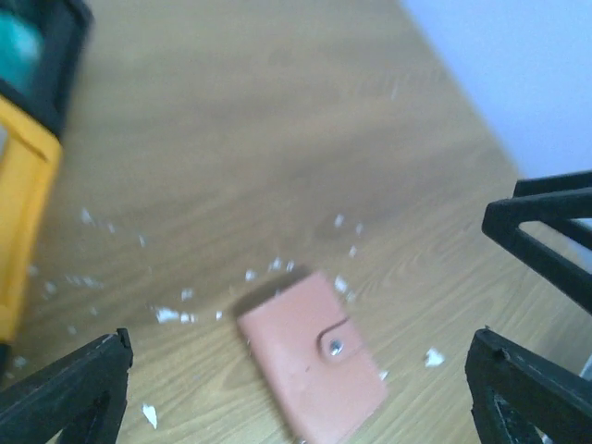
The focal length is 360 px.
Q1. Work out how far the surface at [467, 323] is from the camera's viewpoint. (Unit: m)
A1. Around 0.358 metres

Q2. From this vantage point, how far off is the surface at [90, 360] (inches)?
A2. Around 3.1 inches

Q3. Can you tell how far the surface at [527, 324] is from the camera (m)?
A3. Around 0.399 metres

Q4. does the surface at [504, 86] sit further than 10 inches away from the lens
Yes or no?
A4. Yes

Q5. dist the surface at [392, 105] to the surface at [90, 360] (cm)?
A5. Around 44.6 centimetres

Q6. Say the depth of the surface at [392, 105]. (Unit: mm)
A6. Around 451 millimetres

